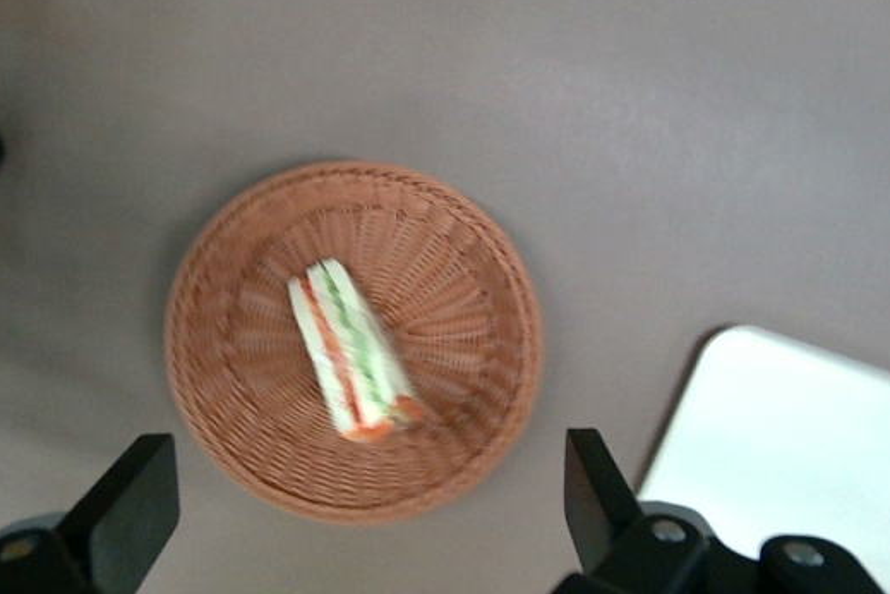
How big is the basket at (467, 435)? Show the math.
Actual size ≈ 29.4 cm
Opposite edges: (165, 342), (542, 342)
Size in pixels = 542 - 165 = 377 px
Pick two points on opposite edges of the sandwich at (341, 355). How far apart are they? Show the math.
Actual size ≈ 5.5 cm
Opposite edges: (315, 370), (382, 333)
Size in pixels = √((382 - 315)² + (370 - 333)²) = 77 px
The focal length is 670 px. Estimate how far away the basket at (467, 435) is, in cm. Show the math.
Distance from the camera = focal length · actual size / size in pixels = 670 · 29.4 / 377 = 52.2 cm
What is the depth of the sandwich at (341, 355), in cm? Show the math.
Distance from the camera = focal length · actual size / size in pixels = 670 · 5.5 / 77 = 47.9 cm
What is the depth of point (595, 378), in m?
0.587
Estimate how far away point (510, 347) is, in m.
0.544
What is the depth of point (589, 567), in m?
0.132
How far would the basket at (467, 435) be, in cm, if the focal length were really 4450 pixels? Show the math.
Distance from the camera = focal length · actual size / size in pixels = 4450 · 29.4 / 377 = 347.0 cm
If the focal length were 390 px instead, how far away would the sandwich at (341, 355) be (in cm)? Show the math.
Distance from the camera = focal length · actual size / size in pixels = 390 · 5.5 / 77 = 27.9 cm
